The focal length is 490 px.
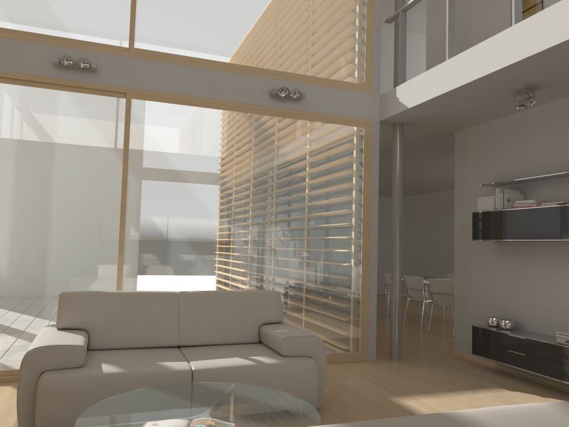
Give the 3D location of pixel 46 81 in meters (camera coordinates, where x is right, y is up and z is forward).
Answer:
(-2.15, 1.19, 4.46)

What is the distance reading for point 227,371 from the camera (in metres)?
3.32

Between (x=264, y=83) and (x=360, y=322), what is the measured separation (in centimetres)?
279

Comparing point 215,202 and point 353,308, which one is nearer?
point 215,202

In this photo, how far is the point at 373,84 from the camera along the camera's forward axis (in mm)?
5659

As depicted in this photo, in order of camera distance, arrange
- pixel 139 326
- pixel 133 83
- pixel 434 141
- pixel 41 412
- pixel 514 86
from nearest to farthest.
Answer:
1. pixel 41 412
2. pixel 139 326
3. pixel 514 86
4. pixel 133 83
5. pixel 434 141

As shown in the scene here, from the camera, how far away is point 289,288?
517 cm

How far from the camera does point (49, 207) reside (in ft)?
14.6

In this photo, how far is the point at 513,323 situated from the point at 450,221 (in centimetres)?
713

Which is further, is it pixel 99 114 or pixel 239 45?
pixel 239 45

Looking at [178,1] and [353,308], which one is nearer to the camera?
[178,1]

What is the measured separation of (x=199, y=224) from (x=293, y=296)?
4.11 feet

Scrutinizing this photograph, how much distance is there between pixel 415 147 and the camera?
7.07 metres

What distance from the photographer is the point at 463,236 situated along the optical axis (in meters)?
5.86

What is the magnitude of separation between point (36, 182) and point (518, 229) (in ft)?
14.7

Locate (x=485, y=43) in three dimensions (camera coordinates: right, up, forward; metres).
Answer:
(1.68, 1.42, 4.12)

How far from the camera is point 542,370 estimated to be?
14.4ft

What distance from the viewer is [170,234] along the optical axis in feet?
15.7

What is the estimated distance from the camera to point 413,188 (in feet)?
38.7

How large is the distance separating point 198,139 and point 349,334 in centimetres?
263

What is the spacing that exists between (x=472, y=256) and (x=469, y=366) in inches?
48.4

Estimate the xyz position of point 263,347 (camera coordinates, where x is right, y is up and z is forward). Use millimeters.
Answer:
(-169, -1062, 3901)

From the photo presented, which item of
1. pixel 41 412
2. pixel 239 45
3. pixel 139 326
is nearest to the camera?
pixel 41 412
